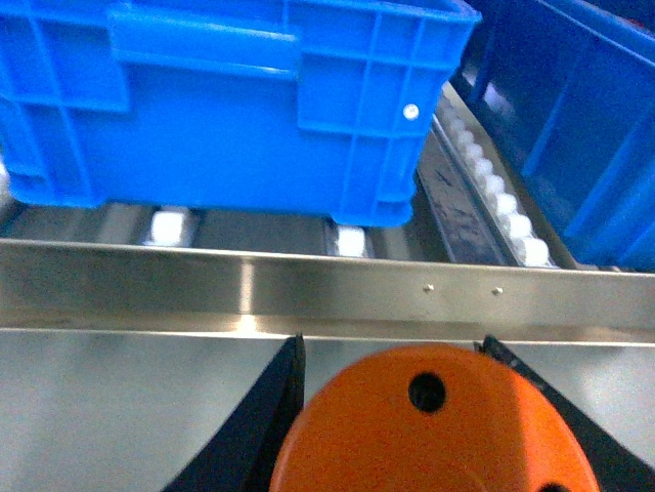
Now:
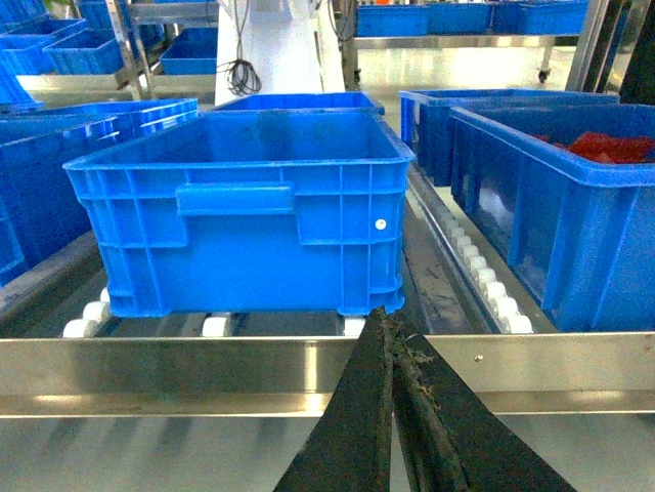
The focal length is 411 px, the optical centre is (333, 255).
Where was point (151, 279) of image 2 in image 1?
[73, 154]
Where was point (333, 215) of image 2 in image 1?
[350, 91]
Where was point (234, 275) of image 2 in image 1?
[199, 160]
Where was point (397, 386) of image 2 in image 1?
on the gripper
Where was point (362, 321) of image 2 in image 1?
[361, 233]
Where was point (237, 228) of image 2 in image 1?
[208, 91]
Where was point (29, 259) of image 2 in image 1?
out of view
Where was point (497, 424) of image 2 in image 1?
on the gripper
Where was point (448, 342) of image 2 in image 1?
[469, 272]
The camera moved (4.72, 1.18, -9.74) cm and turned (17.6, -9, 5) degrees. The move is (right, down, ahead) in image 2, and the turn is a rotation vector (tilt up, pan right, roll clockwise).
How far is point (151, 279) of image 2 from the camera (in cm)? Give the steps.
Same point in image 1: (73, 154)
Lens distortion: small
With the camera's turn undone = (73, 154) rotated by (-17.6, 9, -5) degrees = (158, 303)
Parallax in y = 303 - 279 = 24 px
Pixels from centre = 303 - 255 = 48 px
Depth = (focal length × move down - pixels from centre × move ahead) / parallax = (411 × 1.18 - 48 × (-9.74)) / 24 = (484.98 - (-467.52)) / 24 = 952.5 / 24 = 39.7 cm
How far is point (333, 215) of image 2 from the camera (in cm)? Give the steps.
Same point in image 1: (350, 91)
Lens distortion: small
With the camera's turn undone = (350, 91) rotated by (-17.6, 9, -5) degrees = (404, 220)
Parallax in x = 404 - 333 = 71 px
Pixels from centre = 404 - 333 = 71 px
Depth = (focal length × move right - pixels from centre × move ahead) / parallax = (411 × 4.72 - 71 × (-9.74)) / 71 = (1939.92 - (-691.54)) / 71 = 2631.46 / 71 = 37.1 cm
